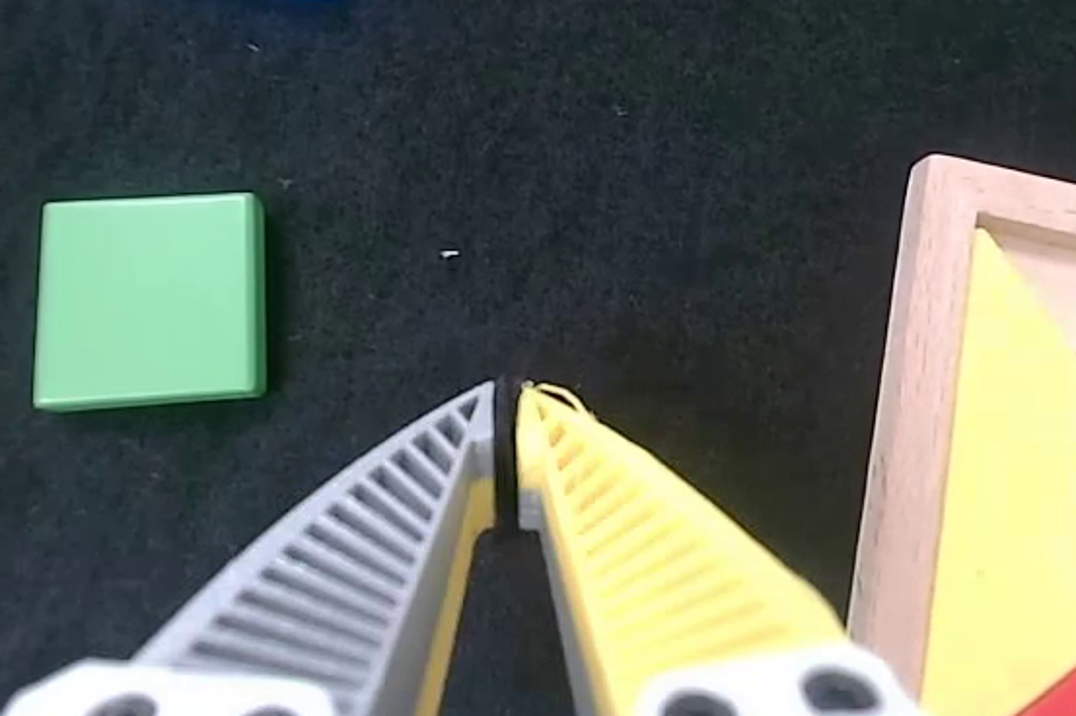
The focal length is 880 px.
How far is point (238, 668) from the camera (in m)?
0.08
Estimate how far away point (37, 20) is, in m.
0.17
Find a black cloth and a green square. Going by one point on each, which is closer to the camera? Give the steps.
Black cloth: at (635, 63), depth ≈ 17.5 cm
Green square: at (150, 310), depth ≈ 15.0 cm
Depths: 15.0 < 17.5
Answer: green square
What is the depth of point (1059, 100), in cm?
17.8
